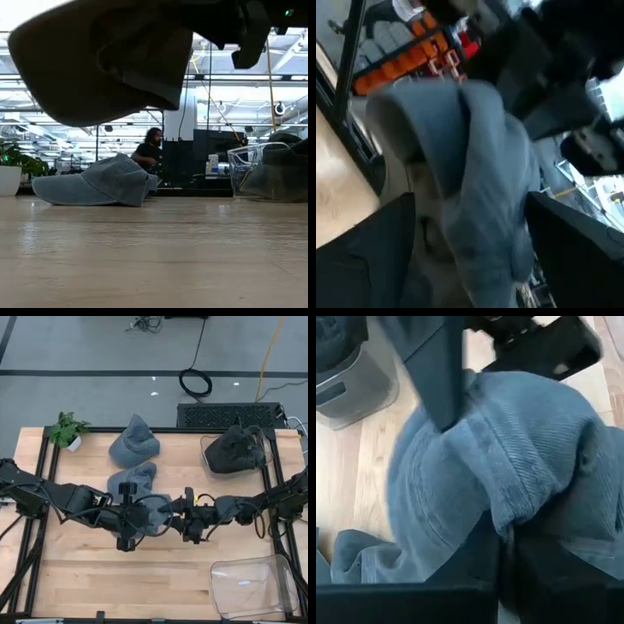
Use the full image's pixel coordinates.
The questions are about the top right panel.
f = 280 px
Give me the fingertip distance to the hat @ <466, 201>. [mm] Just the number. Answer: 16
